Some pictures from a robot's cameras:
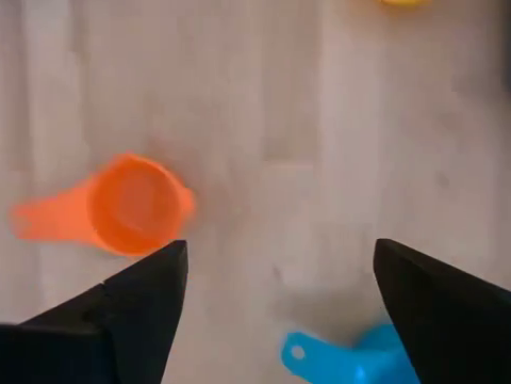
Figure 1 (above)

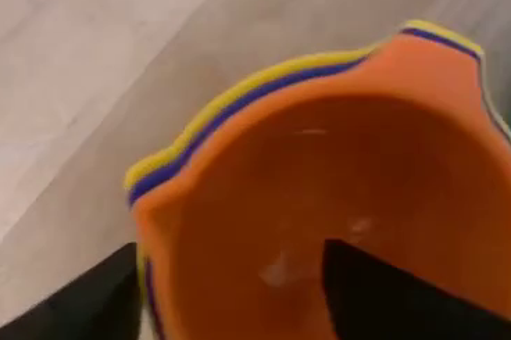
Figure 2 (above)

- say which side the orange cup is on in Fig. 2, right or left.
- Right.
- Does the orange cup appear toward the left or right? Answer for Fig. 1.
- Left.
